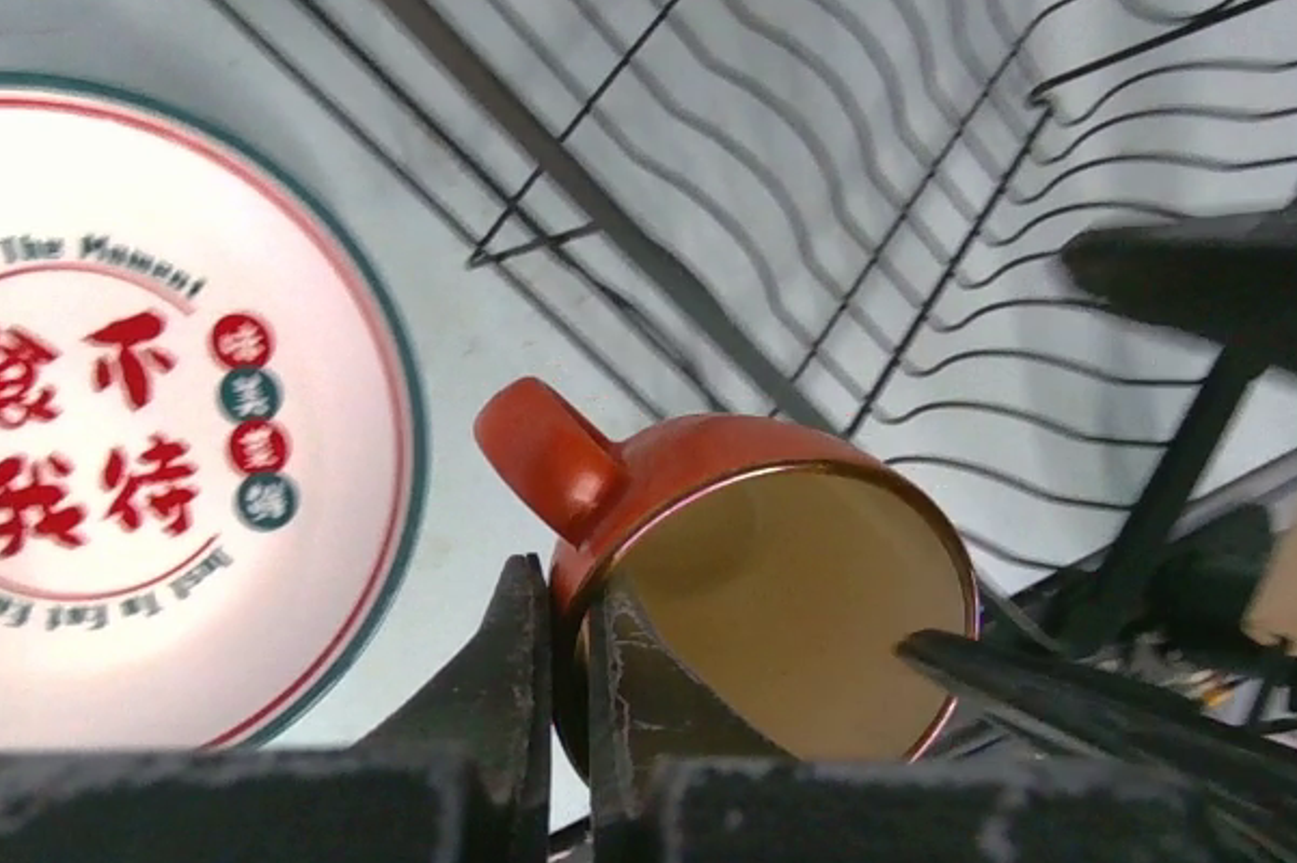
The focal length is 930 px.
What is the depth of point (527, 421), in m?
0.125
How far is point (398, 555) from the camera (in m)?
0.293
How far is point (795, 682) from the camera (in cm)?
15.6
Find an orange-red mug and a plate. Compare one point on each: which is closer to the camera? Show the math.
Orange-red mug: at (786, 555), depth ≈ 15.7 cm
Plate: at (50, 404), depth ≈ 26.2 cm
Comparison: 15.7 < 26.2
Answer: orange-red mug
